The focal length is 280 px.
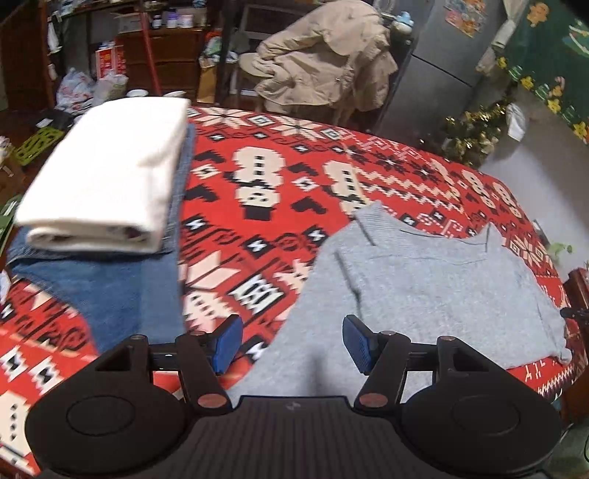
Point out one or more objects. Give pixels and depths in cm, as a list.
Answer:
- white folded garment (107, 172): 18.8 cm
- red patterned worktop (280, 191): 33.3 cm
- grey sweater (434, 291): 28.5 cm

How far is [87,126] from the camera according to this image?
0.214 meters

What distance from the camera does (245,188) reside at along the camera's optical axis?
321mm

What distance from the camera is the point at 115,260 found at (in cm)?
20.8

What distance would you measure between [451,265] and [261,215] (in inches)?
9.72

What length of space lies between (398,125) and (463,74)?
573 millimetres

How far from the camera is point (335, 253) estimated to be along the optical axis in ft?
0.926

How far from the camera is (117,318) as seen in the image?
17.2 centimetres

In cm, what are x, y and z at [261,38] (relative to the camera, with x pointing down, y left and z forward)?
(-133.8, 19.5, 127.3)

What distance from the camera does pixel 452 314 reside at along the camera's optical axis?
10.83 inches

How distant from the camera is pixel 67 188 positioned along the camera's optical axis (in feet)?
0.553

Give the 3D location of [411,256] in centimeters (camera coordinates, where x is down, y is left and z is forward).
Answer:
(-0.1, -13.8, 30.1)

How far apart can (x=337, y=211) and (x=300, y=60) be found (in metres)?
0.777

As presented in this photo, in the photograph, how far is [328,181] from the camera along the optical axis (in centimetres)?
37.1

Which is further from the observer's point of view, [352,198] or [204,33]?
[204,33]

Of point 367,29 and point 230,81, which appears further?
point 230,81

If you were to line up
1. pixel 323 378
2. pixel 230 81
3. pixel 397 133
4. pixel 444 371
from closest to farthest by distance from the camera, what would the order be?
pixel 444 371, pixel 323 378, pixel 230 81, pixel 397 133

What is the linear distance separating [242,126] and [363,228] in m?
0.266
